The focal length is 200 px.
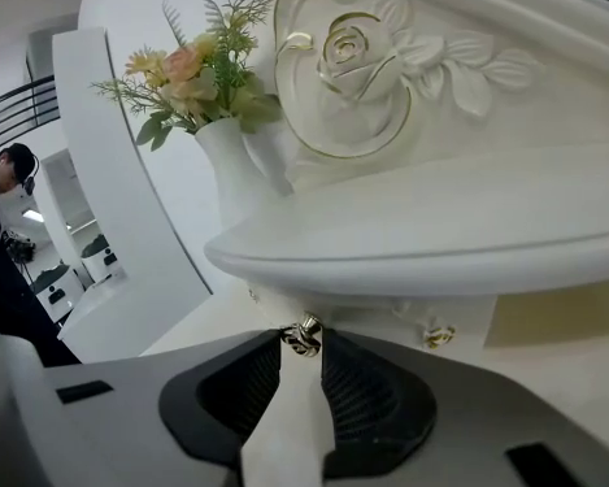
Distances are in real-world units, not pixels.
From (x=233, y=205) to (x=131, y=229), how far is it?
65.9 centimetres

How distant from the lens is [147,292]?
61.9 centimetres

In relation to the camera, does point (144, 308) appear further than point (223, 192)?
Yes

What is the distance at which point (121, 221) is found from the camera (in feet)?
1.801

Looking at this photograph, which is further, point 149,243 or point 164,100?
point 149,243

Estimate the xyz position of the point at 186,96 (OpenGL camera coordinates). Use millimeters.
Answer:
(-115, 142, -144)

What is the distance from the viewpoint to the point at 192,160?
39.5 cm

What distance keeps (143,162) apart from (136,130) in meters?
0.127

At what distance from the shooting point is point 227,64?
146mm

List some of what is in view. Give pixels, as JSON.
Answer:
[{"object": "small metal drawer knob", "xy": [300, 337]}]

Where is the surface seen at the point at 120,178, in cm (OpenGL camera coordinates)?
(-67.6, 23.1, -53.4)

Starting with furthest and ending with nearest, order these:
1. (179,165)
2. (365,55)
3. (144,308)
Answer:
(144,308), (179,165), (365,55)

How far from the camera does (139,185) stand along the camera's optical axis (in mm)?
592

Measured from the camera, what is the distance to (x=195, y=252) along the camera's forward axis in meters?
0.696

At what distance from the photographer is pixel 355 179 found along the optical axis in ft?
0.550

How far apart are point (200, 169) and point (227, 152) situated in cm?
25.6

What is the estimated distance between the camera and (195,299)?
768mm

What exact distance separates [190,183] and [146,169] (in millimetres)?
366
